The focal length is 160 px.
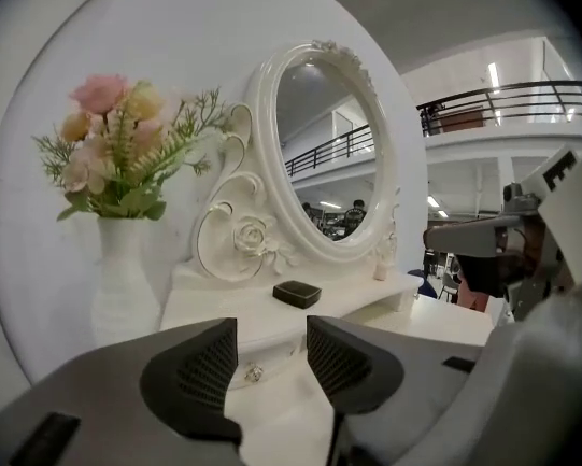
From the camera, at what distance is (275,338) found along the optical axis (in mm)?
156

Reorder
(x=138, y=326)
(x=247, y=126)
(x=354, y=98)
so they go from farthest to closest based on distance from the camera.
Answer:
(x=354, y=98) → (x=247, y=126) → (x=138, y=326)

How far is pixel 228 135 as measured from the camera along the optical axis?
0.750 feet

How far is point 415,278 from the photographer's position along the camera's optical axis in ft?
1.68

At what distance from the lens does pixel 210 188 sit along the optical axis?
0.26 meters

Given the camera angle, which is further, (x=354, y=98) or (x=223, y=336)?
(x=354, y=98)

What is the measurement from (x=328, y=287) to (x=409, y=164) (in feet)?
2.66

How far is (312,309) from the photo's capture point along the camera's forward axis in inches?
9.23

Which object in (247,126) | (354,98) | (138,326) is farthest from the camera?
(354,98)

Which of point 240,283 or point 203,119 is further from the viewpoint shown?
point 240,283

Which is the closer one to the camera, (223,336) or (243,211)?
(223,336)

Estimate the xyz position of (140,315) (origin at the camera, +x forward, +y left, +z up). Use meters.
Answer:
(0.126, 0.169, -0.096)

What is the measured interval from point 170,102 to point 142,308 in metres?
0.22

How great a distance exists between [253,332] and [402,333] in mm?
380

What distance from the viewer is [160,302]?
17.4 centimetres

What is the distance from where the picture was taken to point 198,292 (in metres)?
0.22

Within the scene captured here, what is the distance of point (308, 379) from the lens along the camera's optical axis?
18.5 cm

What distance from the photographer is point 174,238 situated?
0.769 ft

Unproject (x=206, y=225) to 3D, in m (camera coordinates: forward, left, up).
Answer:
(0.226, 0.129, 0.012)

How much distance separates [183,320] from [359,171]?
4.30 m

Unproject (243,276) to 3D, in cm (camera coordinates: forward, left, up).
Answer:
(27.0, 8.2, -7.6)

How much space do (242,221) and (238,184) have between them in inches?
2.41

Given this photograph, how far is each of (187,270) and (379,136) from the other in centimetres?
73.7
